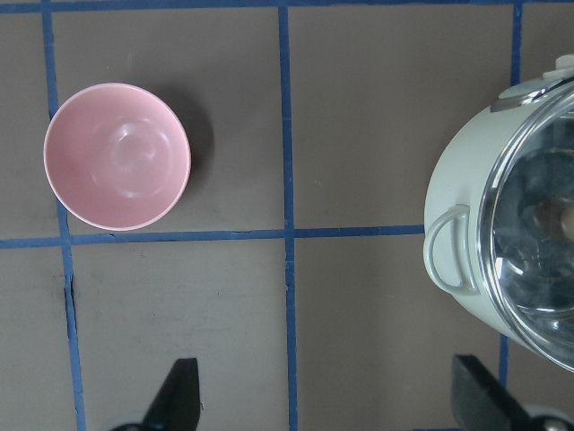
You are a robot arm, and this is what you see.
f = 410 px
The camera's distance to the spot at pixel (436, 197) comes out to 15.5 inches.
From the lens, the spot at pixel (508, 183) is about 15.9 inches away.
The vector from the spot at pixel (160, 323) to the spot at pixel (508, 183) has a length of 15.4 inches.
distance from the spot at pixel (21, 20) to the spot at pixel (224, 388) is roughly 17.5 inches
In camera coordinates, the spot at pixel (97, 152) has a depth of 16.7 inches.
